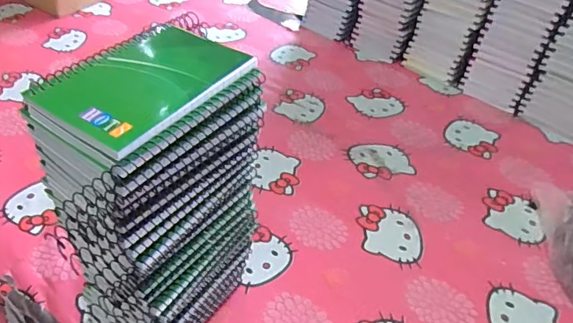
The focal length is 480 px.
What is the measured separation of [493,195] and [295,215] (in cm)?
26.5

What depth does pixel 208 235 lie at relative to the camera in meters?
0.363

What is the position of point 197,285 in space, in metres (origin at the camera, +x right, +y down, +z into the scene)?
(-0.072, 0.100, 0.373)

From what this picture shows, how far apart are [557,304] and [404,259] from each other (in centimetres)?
15.3

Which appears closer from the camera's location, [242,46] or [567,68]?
[567,68]

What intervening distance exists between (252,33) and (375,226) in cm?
48.8

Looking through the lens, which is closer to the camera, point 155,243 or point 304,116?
point 155,243

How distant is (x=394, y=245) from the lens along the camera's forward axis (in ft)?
1.856

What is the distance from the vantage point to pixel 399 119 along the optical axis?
29.96 inches

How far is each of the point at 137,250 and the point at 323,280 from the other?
272 millimetres

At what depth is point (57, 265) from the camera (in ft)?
1.526

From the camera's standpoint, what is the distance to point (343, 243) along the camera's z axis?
557 mm

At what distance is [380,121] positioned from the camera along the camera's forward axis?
29.67 inches

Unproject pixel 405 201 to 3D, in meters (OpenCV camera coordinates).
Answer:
(0.145, 0.050, 0.625)

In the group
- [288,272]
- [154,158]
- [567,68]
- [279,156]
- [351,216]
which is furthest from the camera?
[567,68]

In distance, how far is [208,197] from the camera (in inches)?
13.14

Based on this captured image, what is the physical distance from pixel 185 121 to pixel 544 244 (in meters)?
0.493

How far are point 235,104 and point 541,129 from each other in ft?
2.081

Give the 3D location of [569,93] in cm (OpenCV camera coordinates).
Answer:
(39.1, -9.5, 74.5)

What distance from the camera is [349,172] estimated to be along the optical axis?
653mm

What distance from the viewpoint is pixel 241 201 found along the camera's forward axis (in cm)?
38.8

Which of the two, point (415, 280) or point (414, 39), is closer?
point (415, 280)

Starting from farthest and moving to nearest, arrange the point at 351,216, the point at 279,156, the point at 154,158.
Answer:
the point at 279,156
the point at 351,216
the point at 154,158
